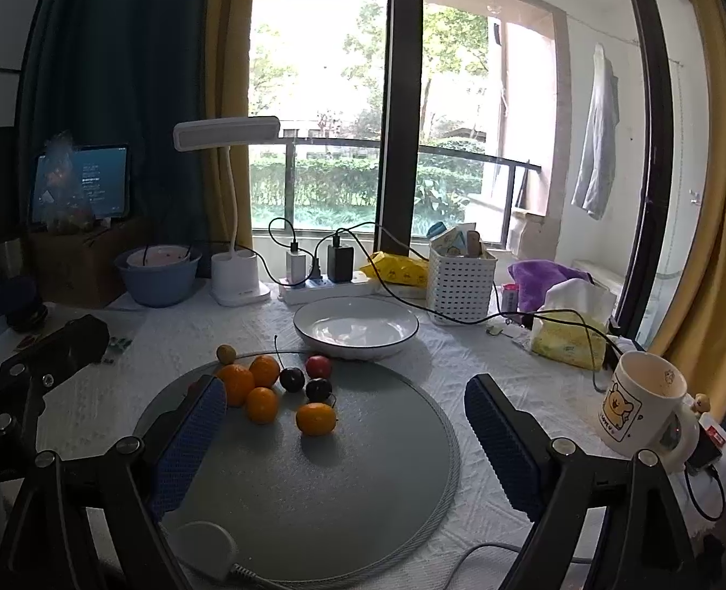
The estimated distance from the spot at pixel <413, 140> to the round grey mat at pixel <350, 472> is 616 mm.
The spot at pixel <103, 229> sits 465 mm from the camera.
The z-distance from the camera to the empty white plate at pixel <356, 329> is 495 mm.
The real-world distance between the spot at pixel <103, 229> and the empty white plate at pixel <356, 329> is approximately 495 mm.
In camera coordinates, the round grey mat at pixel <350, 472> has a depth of 254 mm.
